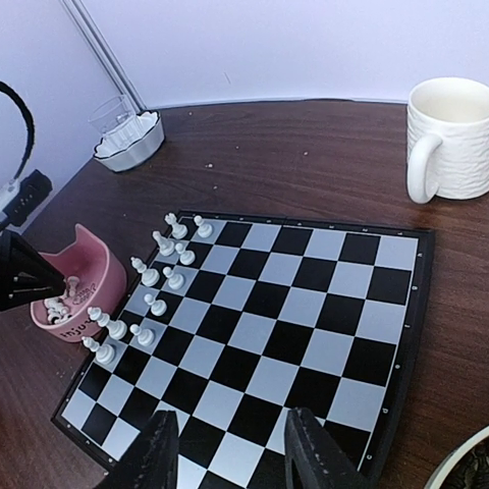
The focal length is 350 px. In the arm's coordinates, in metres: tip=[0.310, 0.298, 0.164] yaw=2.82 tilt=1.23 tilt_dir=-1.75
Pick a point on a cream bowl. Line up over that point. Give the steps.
Cream bowl: at (466, 458)
Spot straight below the gripper: (321, 471)
Error right in the image ≈ 0.092 m
Error up in the image ≈ -0.017 m, after correcting for the viewing angle (in raw pixels, the point is above the landing spot)
Image right, in the arm's axes = (cos(yaw), sin(yaw)) = (cos(2.82), sin(2.82)) = (-0.949, 0.316)
Image up, in the arm's axes = (-sin(yaw), cos(yaw)) = (-0.316, -0.949)
Move = error right × image right + error up × image up = 0.092 × (-0.949, 0.316) + (-0.017) × (-0.316, -0.949) = (-0.082, 0.045) m
Goal = tip + move = (0.310, 0.298) + (-0.082, 0.045) = (0.228, 0.343) m
Distance to move = √((-0.082)² + 0.045²) = 0.094 m
Lined up before the move (within 0.02 m)? 0.094 ≥ 0.02, so no
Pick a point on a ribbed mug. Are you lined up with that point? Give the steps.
Ribbed mug: at (454, 138)
Spot straight below the gripper: (321, 471)
Error right in the image ≈ 0.172 m
Error up in the image ≈ 0.201 m
Image right, in the arm's axes = (cos(yaw), sin(yaw)) = (cos(2.82), sin(2.82)) = (-0.949, 0.316)
Image up, in the arm's axes = (-sin(yaw), cos(yaw)) = (-0.316, -0.949)
Move = error right × image right + error up × image up = 0.172 × (-0.949, 0.316) + 0.201 × (-0.316, -0.949) = (-0.227, -0.136) m
Goal = tip + move = (0.310, 0.298) + (-0.227, -0.136) = (0.083, 0.162) m
Distance to move = √((-0.227)² + (-0.136)²) = 0.265 m
Lined up (within 0.02 m)? 0.265 ≥ 0.02, so no
